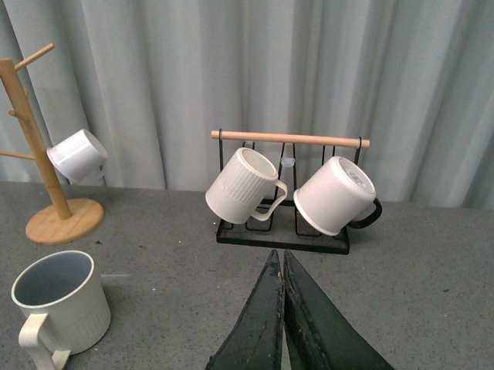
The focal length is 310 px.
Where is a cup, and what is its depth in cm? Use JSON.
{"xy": [57, 292], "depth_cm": 38.0}
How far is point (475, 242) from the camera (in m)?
0.53
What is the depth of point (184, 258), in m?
0.50
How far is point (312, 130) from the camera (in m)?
0.63
